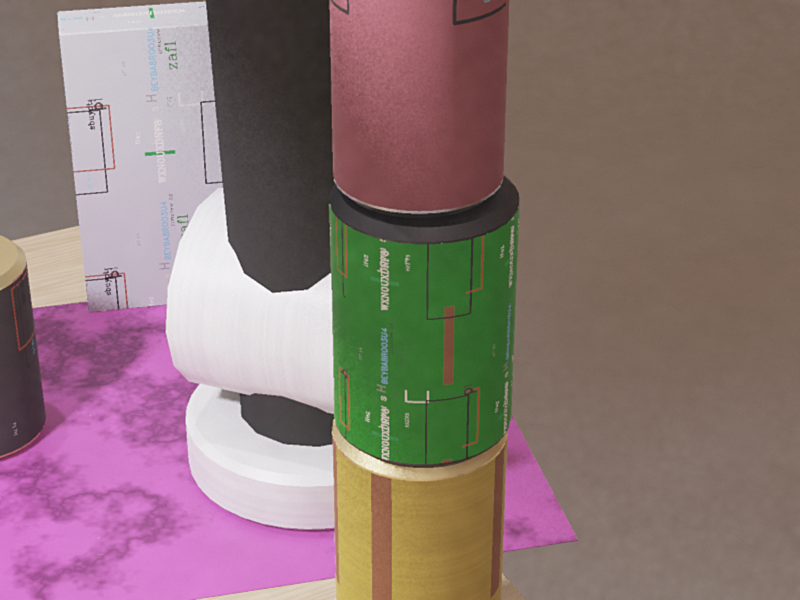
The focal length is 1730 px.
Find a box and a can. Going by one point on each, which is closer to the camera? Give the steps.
Box: pixel (138, 142), depth ≈ 103.3 cm
Can: pixel (424, 329), depth ≈ 65.9 cm
Depths: 65.9 < 103.3
Closer: can
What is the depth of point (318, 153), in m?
0.81
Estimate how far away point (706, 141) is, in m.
2.90
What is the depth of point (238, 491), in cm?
89.1
